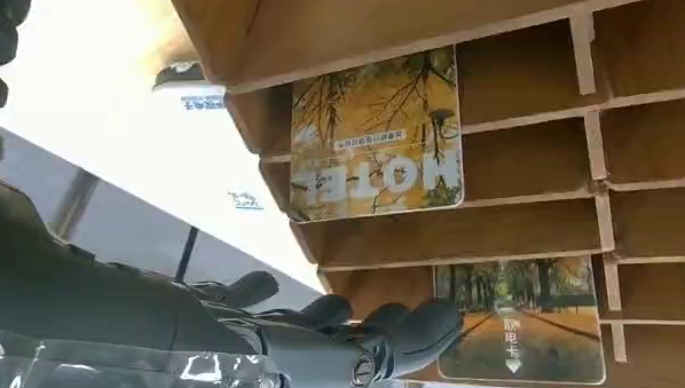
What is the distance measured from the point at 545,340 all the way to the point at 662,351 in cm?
6.1

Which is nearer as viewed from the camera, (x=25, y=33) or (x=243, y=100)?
(x=243, y=100)

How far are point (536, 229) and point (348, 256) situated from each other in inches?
2.59

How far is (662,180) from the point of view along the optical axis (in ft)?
0.40

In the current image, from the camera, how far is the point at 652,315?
0.525 feet

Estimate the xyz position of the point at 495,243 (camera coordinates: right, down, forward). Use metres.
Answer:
(0.049, 0.016, 0.159)

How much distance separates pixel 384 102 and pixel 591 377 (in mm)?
99

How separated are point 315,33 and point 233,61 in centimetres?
2.8

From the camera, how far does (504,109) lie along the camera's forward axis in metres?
0.13

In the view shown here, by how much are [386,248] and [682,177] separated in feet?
0.30

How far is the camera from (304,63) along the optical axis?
13.8 centimetres

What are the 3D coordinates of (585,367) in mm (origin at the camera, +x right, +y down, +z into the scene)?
(71, 51, 144)

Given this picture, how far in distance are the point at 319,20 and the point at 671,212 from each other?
118mm

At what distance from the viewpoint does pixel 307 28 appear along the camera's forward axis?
14.8 cm

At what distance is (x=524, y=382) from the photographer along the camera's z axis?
15.2cm

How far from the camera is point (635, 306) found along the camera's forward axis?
0.537ft

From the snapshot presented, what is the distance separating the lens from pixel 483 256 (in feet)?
0.52

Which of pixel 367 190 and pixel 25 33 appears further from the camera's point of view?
pixel 25 33

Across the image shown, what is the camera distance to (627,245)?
0.472 feet

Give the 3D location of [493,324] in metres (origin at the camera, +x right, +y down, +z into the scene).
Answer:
(0.050, 0.043, 0.163)
